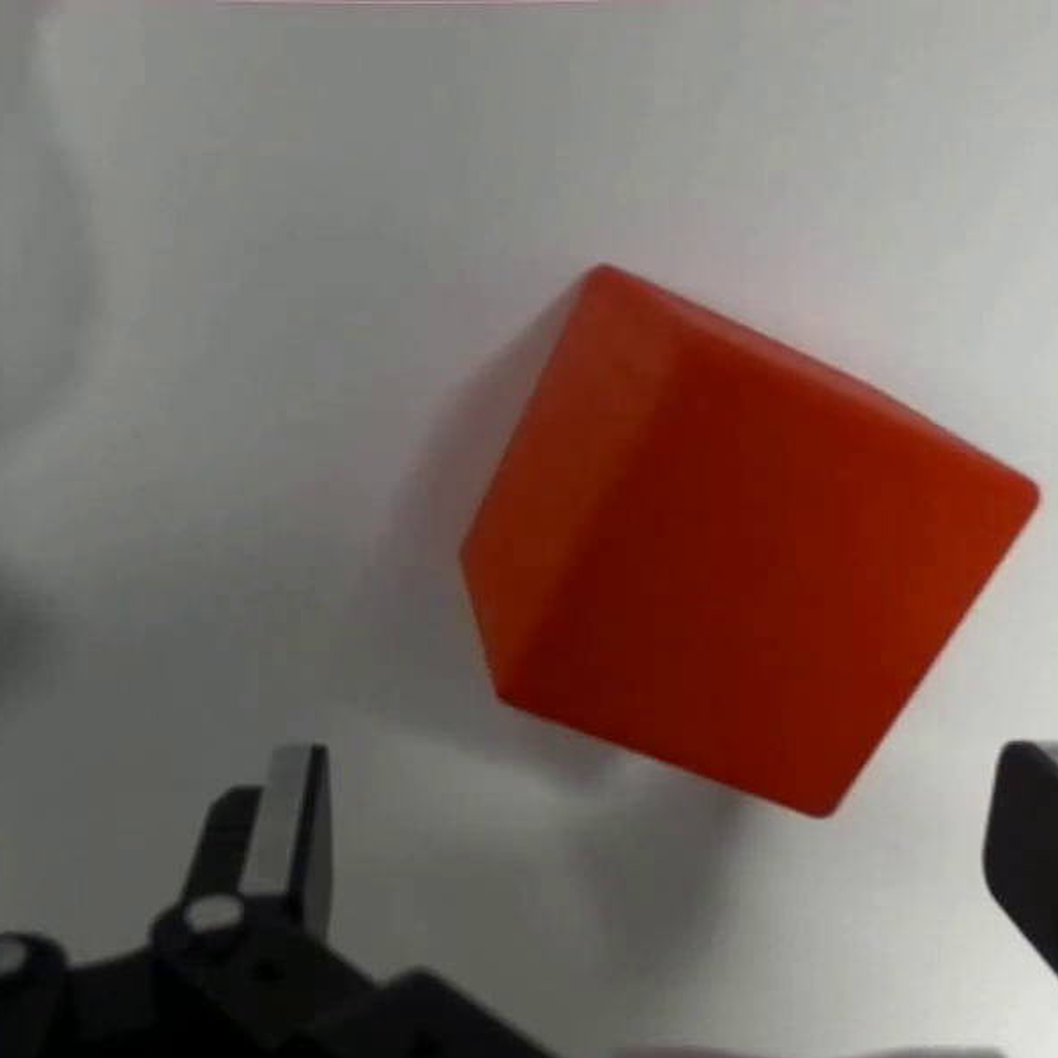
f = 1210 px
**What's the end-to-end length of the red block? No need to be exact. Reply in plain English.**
Taking its longest dimension, the red block measures about 0.07 m.

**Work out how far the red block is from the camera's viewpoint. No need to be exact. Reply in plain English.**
The distance between the camera and the red block comes out to 0.14 m.

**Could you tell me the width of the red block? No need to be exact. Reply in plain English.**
The estimated width of the red block is 0.05 m.

